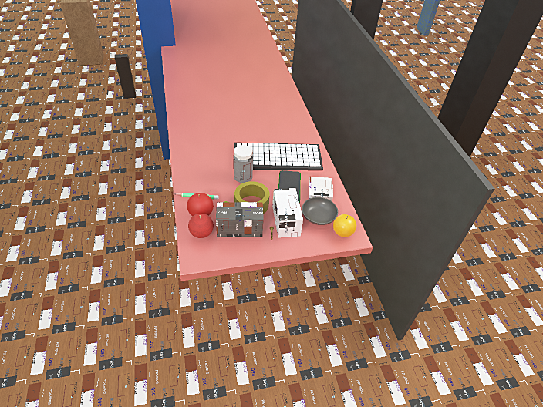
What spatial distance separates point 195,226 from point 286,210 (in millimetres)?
255

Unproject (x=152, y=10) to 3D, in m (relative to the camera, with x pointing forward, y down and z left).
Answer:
(1.848, -0.840, 0.518)

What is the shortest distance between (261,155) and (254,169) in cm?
6.3

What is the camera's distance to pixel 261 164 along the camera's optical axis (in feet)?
4.586

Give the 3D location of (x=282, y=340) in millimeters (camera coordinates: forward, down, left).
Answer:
(1695, 559, -46)

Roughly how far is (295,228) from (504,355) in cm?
116.9

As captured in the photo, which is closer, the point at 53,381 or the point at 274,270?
the point at 53,381

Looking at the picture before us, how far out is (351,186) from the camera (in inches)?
80.16

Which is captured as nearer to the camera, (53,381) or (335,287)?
(53,381)

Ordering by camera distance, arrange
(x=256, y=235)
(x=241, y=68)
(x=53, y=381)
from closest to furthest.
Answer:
(x=256, y=235)
(x=53, y=381)
(x=241, y=68)

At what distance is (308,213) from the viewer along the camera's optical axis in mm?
1267

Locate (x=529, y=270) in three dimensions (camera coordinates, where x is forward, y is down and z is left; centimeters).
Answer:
(201.3, 32.4, -125.1)

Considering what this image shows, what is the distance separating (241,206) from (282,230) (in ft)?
0.439

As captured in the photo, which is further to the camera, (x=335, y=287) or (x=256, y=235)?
(x=335, y=287)

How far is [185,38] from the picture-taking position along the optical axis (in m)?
2.040

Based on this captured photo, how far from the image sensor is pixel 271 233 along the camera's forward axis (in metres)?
1.202

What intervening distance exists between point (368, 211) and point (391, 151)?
1.183ft

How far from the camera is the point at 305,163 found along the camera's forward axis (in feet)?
4.636

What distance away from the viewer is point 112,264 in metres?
1.909

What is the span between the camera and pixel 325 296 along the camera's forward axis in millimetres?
1851

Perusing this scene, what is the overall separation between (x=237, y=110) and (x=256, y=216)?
2.072 ft

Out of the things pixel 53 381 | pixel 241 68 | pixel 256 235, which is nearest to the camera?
pixel 256 235

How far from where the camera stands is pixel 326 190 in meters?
1.311
